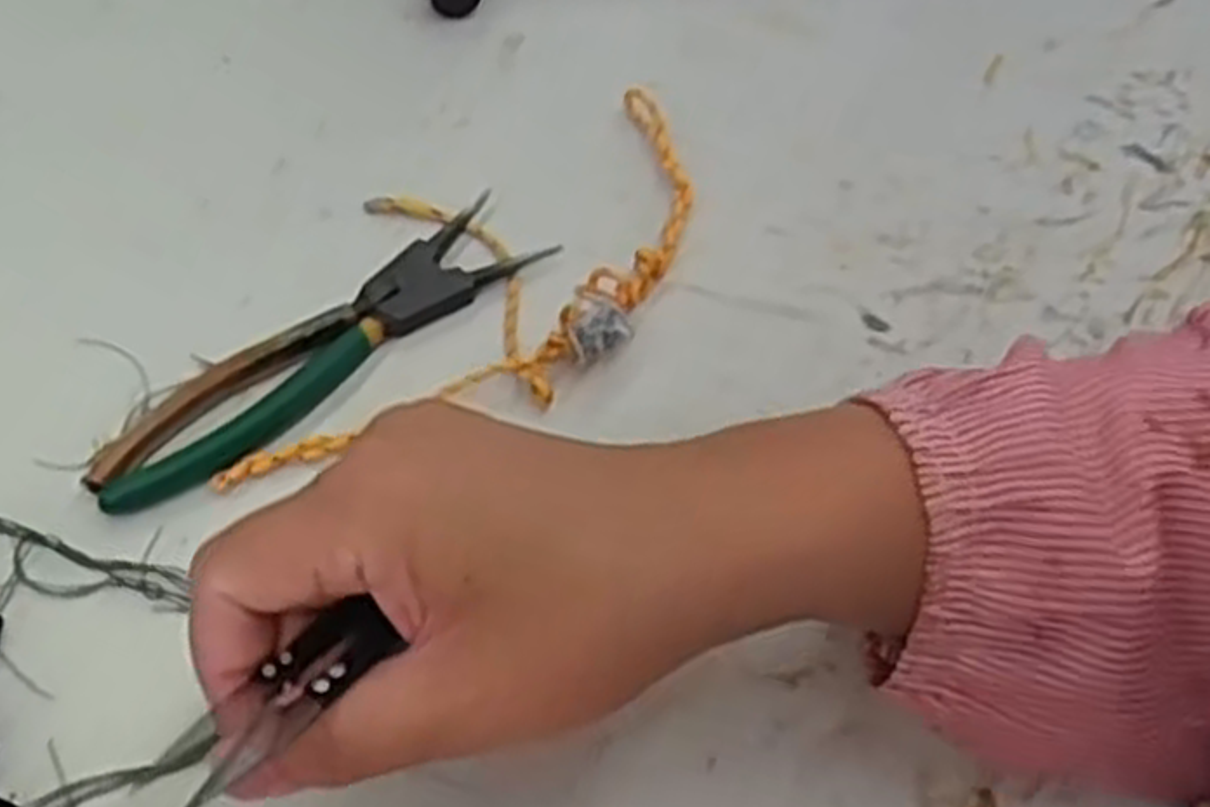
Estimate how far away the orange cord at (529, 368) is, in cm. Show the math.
Edge pixels: (221, 473), (664, 279)
Real size across the view ~ 15.9 cm
Size in the image = sqrt((664 - 221)**2 + (473 - 279)**2) = 484 px
Focal length ~ 1300 px
Distance from the camera = focal length * real size / size in the image = 1300 * 15.9 / 484 = 42.7 cm
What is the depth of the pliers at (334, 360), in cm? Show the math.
Edge pixels: (123, 513), (552, 247)
Real size across the view ~ 15.9 cm
Size in the image = sqrt((552 - 123)**2 + (513 - 247)**2) = 505 px
Distance from the camera = focal length * real size / size in the image = 1300 * 15.9 / 505 = 40.9 cm
